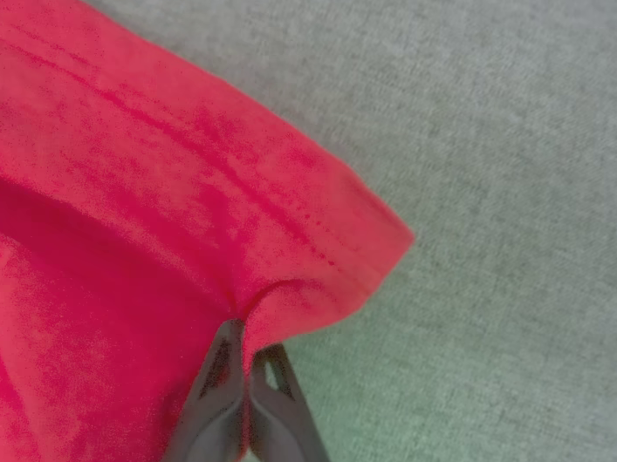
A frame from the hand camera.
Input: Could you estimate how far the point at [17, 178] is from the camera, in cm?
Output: 11.3 centimetres
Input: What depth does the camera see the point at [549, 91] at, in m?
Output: 0.156 metres
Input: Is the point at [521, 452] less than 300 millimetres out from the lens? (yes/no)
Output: yes
